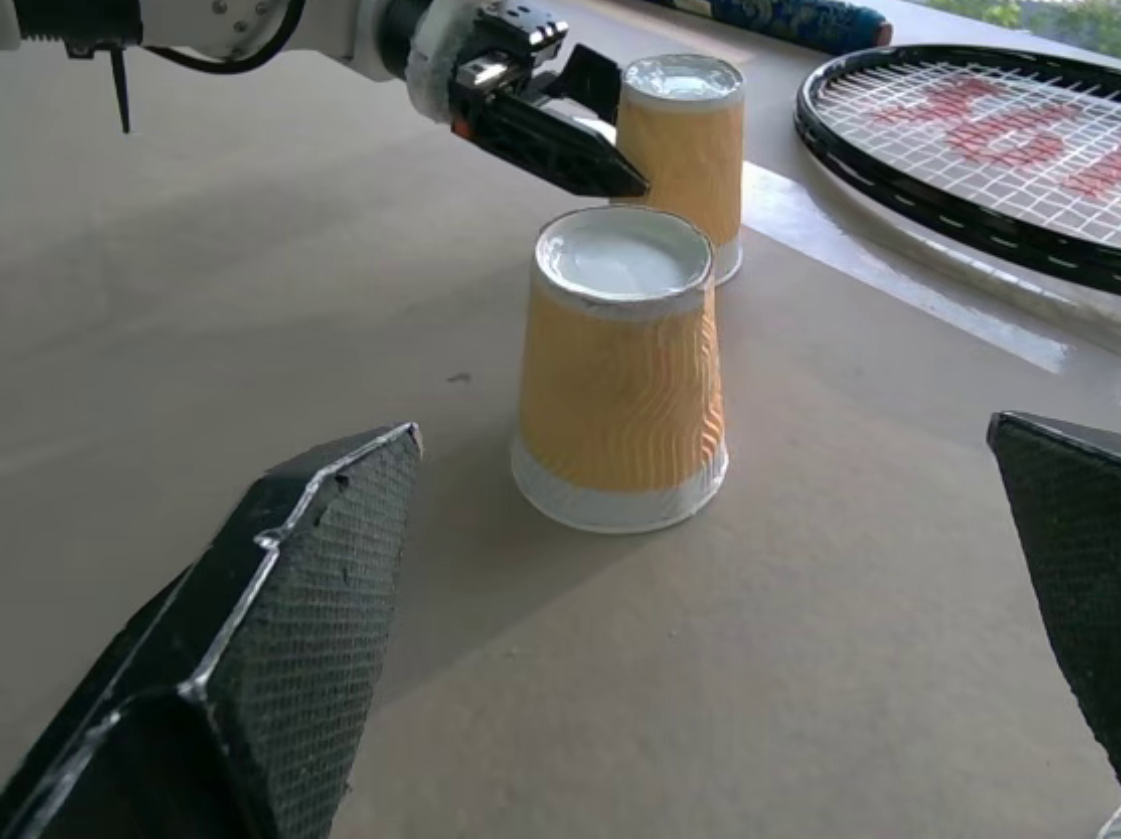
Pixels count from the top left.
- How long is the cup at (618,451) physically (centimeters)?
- 10.4cm
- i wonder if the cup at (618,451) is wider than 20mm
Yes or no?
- yes
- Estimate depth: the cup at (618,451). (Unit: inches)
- 9.4in
